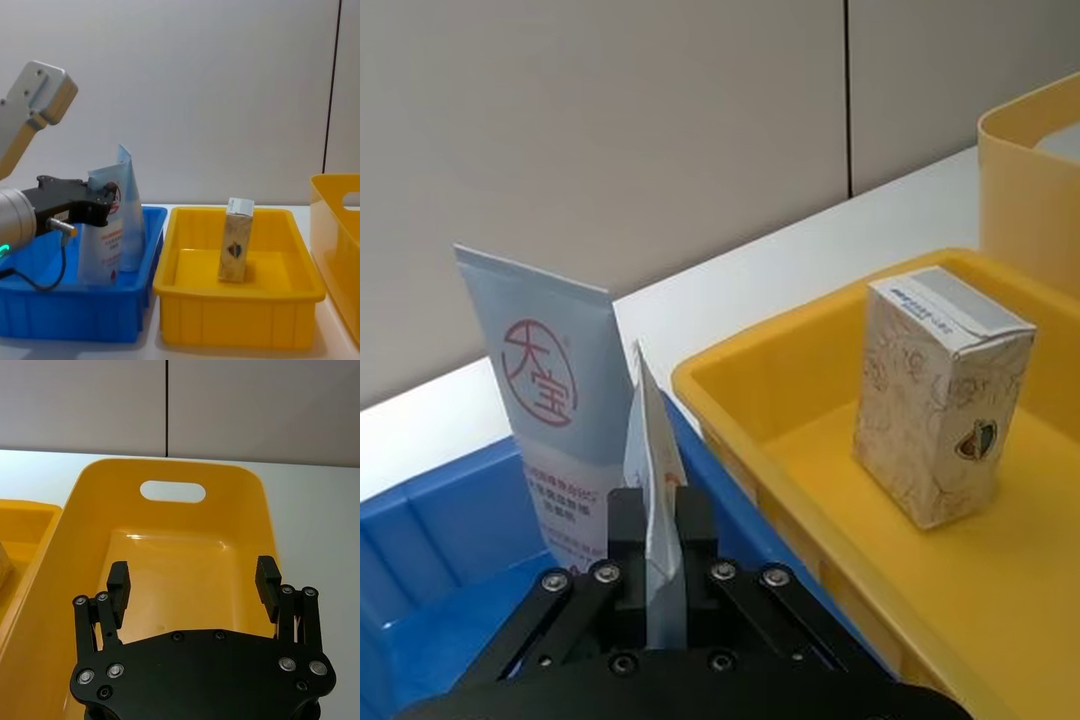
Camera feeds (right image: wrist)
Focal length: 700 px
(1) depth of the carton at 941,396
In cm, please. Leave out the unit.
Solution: 26.4
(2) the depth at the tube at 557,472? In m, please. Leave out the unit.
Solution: 0.237
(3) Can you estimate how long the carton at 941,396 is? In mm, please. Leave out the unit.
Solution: 106
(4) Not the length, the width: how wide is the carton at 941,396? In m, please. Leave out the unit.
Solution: 0.065
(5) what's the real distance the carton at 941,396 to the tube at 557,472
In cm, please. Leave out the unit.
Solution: 14.8
